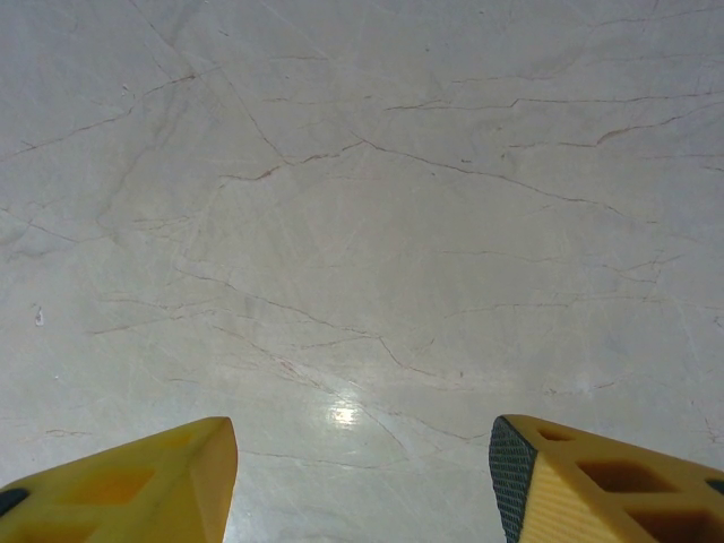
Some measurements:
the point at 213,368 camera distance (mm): 227
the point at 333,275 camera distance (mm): 202
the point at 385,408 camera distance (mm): 211
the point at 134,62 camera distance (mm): 200
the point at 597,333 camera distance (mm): 183
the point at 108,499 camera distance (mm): 71
